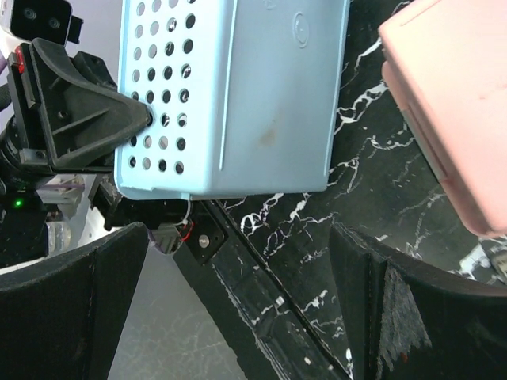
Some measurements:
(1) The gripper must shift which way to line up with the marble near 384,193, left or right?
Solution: Going by the photo, right.
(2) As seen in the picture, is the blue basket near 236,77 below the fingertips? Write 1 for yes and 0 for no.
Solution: 0.
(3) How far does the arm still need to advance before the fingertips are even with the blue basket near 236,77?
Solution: 9.8 cm.
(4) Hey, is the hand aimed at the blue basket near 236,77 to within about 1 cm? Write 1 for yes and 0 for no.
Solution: 0
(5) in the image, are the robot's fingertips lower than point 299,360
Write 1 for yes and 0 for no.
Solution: 0.
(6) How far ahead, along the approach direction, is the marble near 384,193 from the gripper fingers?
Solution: It's 12.7 cm.
